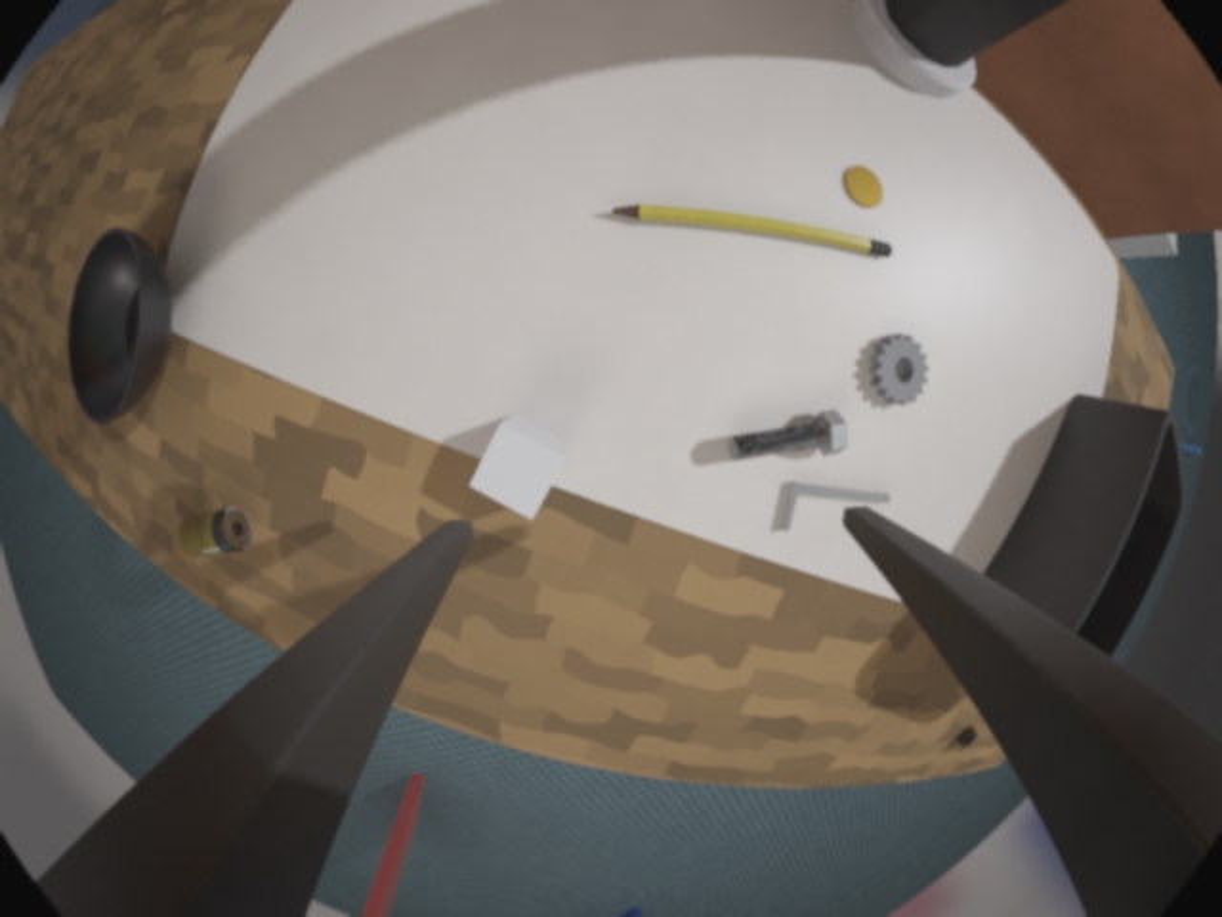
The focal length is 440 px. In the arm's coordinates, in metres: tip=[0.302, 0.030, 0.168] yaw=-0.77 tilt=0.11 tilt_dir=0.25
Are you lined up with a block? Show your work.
Block: pixel (520, 465)
Going straight down, the gripper lands at: (634, 454)
Offset right in the image ≈ -0.047 m
Offset up in the image ≈ 0.004 m
Image right, in the arm's axes = (cos(yaw), sin(yaw)) = (cos(-0.77), sin(-0.77)) = (0.718, -0.696)
Image up, in the arm's axes = (-sin(yaw), cos(yaw)) = (0.696, 0.718)
Move = offset right × image right + offset up × image up = -0.047 × (0.718, -0.696) + 0.004 × (0.696, 0.718) = (-0.031, 0.036) m
Target = tip + move = (0.302, 0.030) + (-0.031, 0.036) = (0.271, 0.066) m
Distance to move = √((-0.031)² + 0.036²) = 0.048 m
Lined up (within 0.02 m)? 0.048 ≥ 0.02, so no
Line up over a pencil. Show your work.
Pencil: pixel (753, 224)
Going straight down, the gripper lands at: (634, 454)
Offset right in the image ≈ 0.055 m
Offset up in the image ≈ 0.102 m
Image right, in the arm's axes = (cos(yaw), sin(yaw)) = (cos(-0.77), sin(-0.77)) = (0.718, -0.696)
Image up, in the arm's axes = (-sin(yaw), cos(yaw)) = (0.696, 0.718)
Move = offset right × image right + offset up × image up = 0.055 × (0.718, -0.696) + 0.102 × (0.696, 0.718) = (0.110, 0.035) m
Target = tip + move = (0.302, 0.030) + (0.110, 0.035) = (0.412, 0.065) m
Distance to move = √(0.110² + 0.035²) = 0.115 m
Lined up before the move (within 0.02 m)? 0.115 ≥ 0.02, so no
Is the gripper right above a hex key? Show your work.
Hex key: pixel (825, 493)
Going straight down, the gripper lands at: (634, 454)
Offset right in the image ≈ 0.094 m
Offset up in the image ≈ -0.023 m
Image right, in the arm's axes = (cos(yaw), sin(yaw)) = (cos(-0.77), sin(-0.77)) = (0.718, -0.696)
Image up, in the arm's axes = (-sin(yaw), cos(yaw)) = (0.696, 0.718)
Move = offset right × image right + offset up × image up = 0.094 × (0.718, -0.696) + (-0.023) × (0.696, 0.718) = (0.051, -0.082) m
Target = tip + move = (0.302, 0.030) + (0.051, -0.082) = (0.353, -0.052) m
Distance to move = √(0.051² + (-0.082)²) = 0.097 m
Lined up (within 0.02 m)? 0.097 ≥ 0.02, so no
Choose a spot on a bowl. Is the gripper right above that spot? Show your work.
Bowl: pixel (147, 325)
Going straight down, the gripper lands at: (634, 454)
Offset right in the image ≈ -0.252 m
Offset up in the image ≈ 0.089 m
Image right, in the arm's axes = (cos(yaw), sin(yaw)) = (cos(-0.77), sin(-0.77)) = (0.718, -0.696)
Image up, in the arm's axes = (-sin(yaw), cos(yaw)) = (0.696, 0.718)
Move = offset right × image right + offset up × image up = -0.252 × (0.718, -0.696) + 0.089 × (0.696, 0.718) = (-0.119, 0.239) m
Target = tip + move = (0.302, 0.030) + (-0.119, 0.239) = (0.183, 0.269) m
Distance to move = √((-0.119)² + 0.239²) = 0.267 m
Lined up (within 0.02 m)? 0.267 ≥ 0.02, so no
